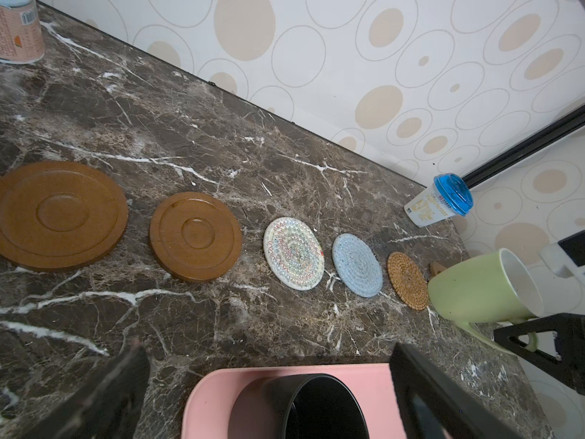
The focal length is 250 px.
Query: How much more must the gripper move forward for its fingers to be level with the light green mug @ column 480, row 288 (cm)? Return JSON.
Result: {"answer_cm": 18.0}
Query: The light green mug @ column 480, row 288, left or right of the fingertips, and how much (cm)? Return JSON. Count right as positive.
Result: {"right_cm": 27.0}
